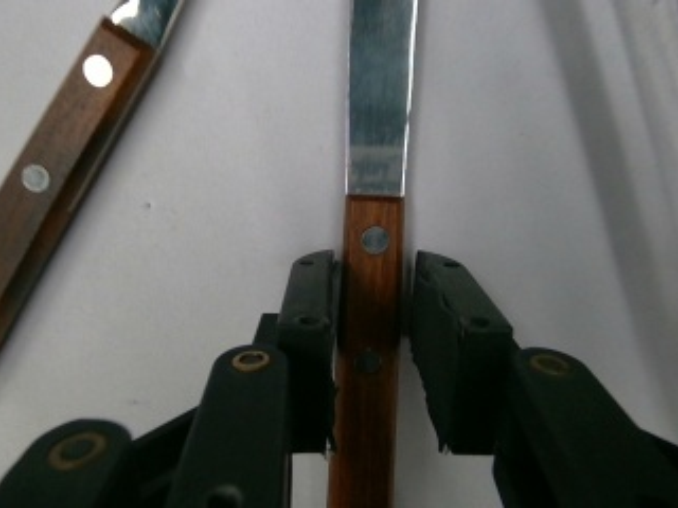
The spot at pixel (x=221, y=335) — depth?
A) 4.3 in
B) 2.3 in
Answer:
A)
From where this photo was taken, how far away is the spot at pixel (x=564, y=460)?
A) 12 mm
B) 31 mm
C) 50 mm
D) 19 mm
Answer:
C)
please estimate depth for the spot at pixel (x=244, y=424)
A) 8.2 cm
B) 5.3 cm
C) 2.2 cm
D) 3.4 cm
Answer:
B)
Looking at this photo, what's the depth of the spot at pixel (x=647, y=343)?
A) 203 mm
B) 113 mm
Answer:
B)
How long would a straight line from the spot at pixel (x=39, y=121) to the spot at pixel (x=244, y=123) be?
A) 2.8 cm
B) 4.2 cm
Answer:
B)
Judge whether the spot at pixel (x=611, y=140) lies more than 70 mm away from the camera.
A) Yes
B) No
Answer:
A)
